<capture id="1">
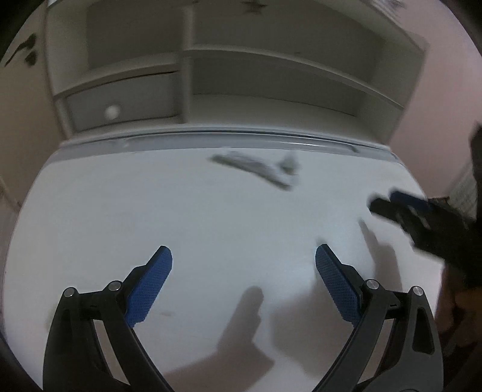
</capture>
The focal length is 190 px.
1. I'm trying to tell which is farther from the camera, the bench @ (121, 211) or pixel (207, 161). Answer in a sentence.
Pixel (207, 161) is the farther one.
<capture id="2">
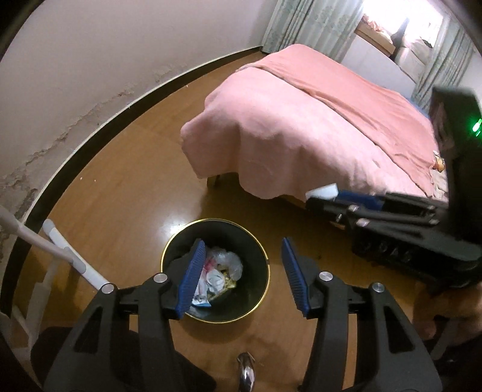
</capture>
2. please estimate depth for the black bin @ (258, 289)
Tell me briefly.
417 millimetres, roughly.
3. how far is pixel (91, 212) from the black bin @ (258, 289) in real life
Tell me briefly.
roughly 673 millimetres
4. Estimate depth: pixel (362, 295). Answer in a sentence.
That's 66 millimetres.
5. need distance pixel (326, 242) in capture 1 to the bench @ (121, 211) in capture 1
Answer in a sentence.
It's about 219 millimetres.
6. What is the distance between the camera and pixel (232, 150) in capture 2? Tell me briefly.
431 millimetres, roughly.
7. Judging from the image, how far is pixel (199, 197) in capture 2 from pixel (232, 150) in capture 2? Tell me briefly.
Roughly 351 millimetres.
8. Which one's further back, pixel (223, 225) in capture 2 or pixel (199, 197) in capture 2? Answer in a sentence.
Pixel (199, 197) in capture 2 is further.
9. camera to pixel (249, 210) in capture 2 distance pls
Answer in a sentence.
It's 761 millimetres away.
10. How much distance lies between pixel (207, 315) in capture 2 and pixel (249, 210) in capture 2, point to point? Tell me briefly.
About 462 millimetres, straight-line.
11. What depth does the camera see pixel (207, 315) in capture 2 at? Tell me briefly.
Approximately 381 millimetres.
